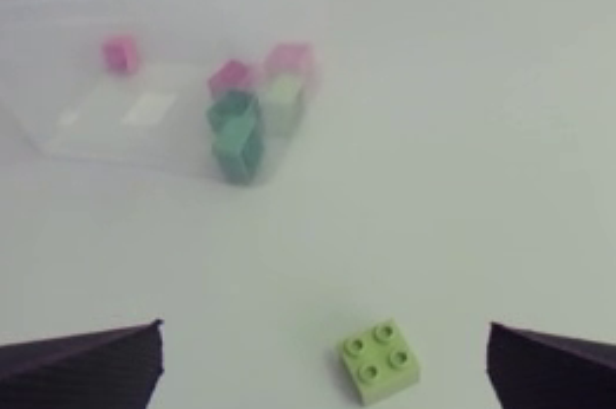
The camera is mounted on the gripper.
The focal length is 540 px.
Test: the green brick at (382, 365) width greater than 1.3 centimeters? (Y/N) Y
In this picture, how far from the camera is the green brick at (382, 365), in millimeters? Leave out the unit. 251
